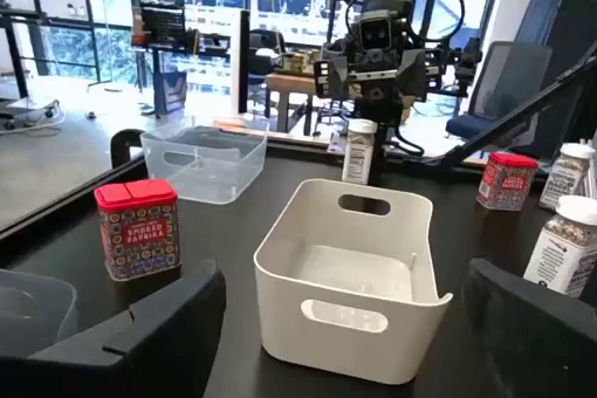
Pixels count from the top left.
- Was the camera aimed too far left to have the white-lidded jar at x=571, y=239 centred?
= yes
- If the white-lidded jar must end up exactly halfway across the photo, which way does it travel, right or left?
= left
